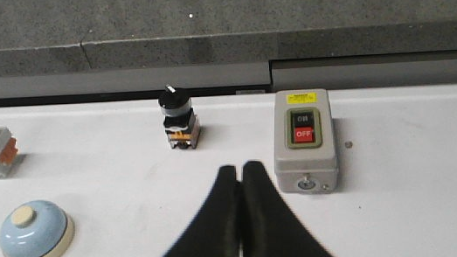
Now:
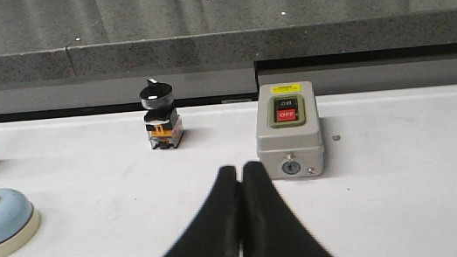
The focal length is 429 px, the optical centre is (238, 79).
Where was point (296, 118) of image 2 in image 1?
[313, 139]
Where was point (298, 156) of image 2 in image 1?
[314, 176]
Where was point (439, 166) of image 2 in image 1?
[446, 184]
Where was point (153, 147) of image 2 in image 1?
[172, 147]
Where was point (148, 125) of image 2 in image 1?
[167, 130]
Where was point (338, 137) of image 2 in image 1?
[351, 144]
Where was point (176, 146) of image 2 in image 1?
[194, 146]
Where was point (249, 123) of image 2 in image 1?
[264, 122]
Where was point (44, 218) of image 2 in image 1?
[76, 225]
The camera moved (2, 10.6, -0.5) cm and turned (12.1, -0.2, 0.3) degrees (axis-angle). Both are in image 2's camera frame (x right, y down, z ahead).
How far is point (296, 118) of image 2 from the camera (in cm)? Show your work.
In image 1: (313, 139)
Lens distortion: small
With the camera's turn undone = (313, 139) rotated by (-12.1, 0.2, -0.3) degrees = (319, 235)
Disparity in y = 235 - 118 = 117 px
Pixels from centre = 235 - 79 = 156 px
Depth = (focal length × move down - pixels from centre × move ahead) / disparity = (429 × 10.6 - 156 × (-0.5)) / 117 = (4547.4 - (-78)) / 117 = 4625.4 / 117 = 39.5 cm
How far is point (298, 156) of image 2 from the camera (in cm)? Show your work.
In image 1: (314, 176)
Lens distortion: small
With the camera's turn undone = (314, 176) rotated by (-12.1, 0.2, -0.3) degrees = (322, 277)
Disparity in y = 277 - 156 = 121 px
Pixels from centre = 277 - 79 = 198 px
Depth = (focal length × move down - pixels from centre × move ahead) / disparity = (429 × 10.6 - 198 × (-0.5)) / 121 = (4547.4 - (-99)) / 121 = 4646.4 / 121 = 38.4 cm
